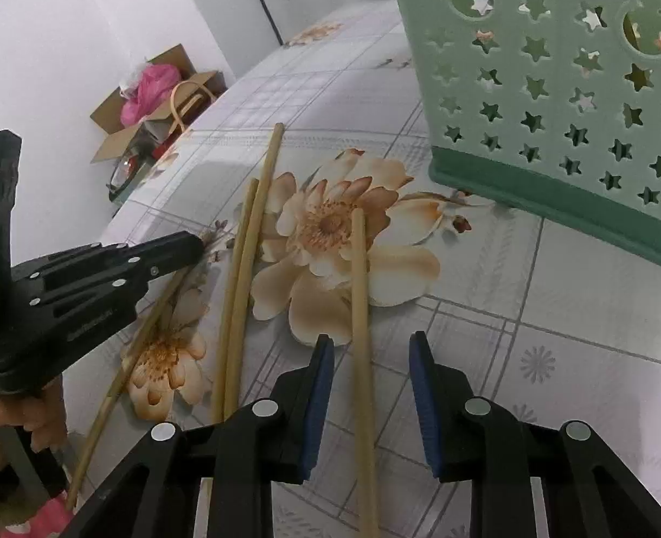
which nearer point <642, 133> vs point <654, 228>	point <642, 133>
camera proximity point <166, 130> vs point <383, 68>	point <383, 68>
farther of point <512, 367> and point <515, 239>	point <515, 239>
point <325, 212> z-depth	18.3 centimetres
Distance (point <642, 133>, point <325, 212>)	15.8 centimetres
